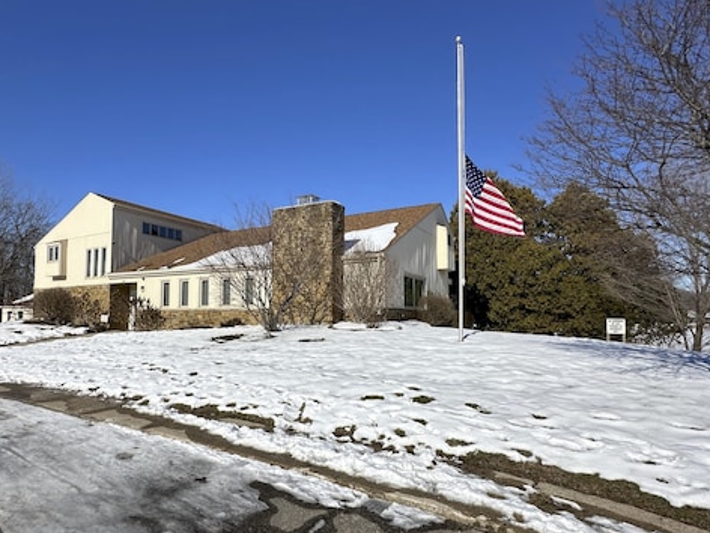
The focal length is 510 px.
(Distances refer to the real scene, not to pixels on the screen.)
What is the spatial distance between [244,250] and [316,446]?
12.8 meters

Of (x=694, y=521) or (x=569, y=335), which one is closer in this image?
(x=694, y=521)

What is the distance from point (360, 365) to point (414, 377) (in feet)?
4.91

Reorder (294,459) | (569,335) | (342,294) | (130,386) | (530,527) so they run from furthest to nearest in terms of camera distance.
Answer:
(569,335), (342,294), (130,386), (294,459), (530,527)

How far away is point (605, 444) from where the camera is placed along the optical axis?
5.66 meters

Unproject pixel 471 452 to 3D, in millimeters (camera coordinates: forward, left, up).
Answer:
(5627, -1267, -2033)

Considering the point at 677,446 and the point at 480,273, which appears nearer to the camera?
the point at 677,446

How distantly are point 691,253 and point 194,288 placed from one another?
19.1m

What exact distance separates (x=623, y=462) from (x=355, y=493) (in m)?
2.74

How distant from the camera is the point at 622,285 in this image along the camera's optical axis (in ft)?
53.7

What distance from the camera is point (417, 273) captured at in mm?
21285

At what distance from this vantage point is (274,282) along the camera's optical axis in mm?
17488

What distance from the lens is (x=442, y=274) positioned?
2410 centimetres

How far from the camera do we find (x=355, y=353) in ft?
37.6

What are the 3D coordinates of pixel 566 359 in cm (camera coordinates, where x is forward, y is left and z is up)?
(1067, -432, -190)

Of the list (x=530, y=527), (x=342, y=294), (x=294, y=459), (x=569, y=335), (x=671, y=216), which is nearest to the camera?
(x=530, y=527)

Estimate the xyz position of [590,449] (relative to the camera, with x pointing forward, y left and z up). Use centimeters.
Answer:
(556, -251, -195)

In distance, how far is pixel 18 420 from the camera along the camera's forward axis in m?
7.22

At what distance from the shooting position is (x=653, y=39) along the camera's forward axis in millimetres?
7402

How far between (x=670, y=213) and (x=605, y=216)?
138 centimetres

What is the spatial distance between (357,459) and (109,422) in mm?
4043

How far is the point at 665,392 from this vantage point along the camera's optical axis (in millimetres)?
8108

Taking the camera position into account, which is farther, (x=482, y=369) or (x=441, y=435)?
(x=482, y=369)
